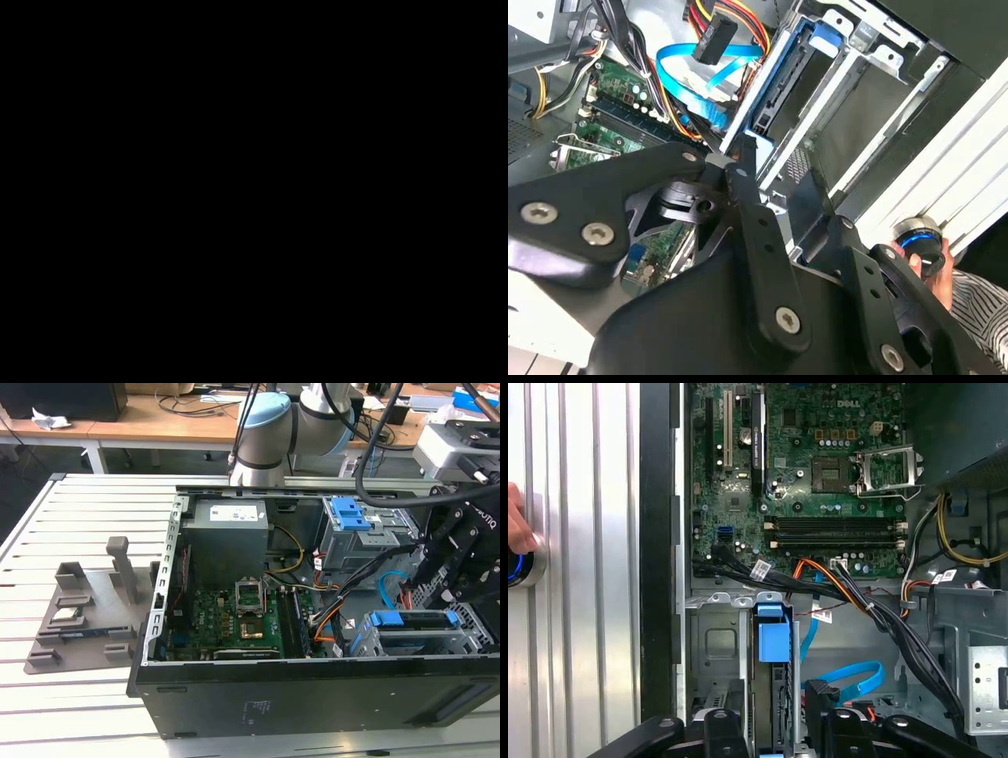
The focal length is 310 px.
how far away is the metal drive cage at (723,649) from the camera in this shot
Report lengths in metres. 0.364 m
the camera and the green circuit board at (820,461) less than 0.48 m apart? yep
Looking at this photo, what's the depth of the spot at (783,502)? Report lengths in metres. 0.353 m
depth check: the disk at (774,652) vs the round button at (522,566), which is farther the round button
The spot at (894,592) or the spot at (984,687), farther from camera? the spot at (894,592)
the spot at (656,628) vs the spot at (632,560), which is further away the spot at (632,560)
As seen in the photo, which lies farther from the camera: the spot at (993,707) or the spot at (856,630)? the spot at (856,630)
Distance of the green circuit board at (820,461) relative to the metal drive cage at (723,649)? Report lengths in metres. 0.245 m
